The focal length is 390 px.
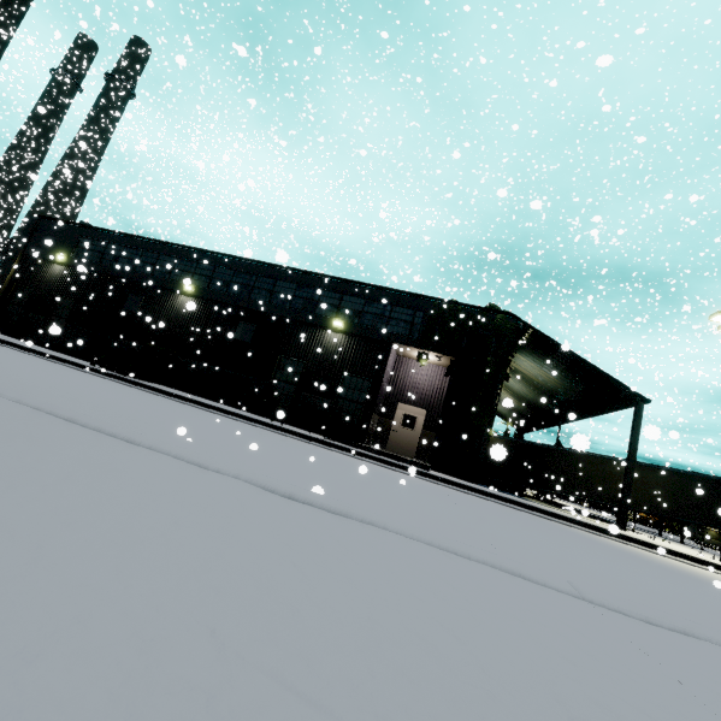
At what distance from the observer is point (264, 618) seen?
3.98 feet

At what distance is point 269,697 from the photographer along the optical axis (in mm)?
887

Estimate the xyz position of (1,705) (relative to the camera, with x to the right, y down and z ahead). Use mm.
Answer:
(-619, 596, 684)

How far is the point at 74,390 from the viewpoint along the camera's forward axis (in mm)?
8311

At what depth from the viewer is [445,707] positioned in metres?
1.04

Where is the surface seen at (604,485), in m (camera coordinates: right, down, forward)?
(14.47, 7.41, 22.79)

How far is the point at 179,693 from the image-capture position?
81cm

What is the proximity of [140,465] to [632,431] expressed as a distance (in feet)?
61.4

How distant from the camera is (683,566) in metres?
10.8

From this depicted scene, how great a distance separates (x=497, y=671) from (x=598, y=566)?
6212 mm

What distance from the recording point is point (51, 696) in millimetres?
731

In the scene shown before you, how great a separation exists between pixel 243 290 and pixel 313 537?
20.5m

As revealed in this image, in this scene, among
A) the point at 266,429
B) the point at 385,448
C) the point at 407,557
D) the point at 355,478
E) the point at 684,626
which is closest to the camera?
the point at 407,557

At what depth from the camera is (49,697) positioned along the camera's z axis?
728 mm

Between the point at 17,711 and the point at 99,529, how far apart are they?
34.4 inches

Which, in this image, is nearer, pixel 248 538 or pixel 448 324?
pixel 248 538

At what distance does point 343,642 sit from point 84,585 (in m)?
0.76

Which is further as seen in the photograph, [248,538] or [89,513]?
[248,538]

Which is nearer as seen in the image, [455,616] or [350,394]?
[455,616]

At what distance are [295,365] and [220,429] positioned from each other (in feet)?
32.8

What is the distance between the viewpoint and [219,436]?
26.6ft

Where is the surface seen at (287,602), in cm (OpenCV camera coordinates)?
(-25, 82, 133)

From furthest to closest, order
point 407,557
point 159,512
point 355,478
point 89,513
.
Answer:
point 355,478
point 407,557
point 159,512
point 89,513
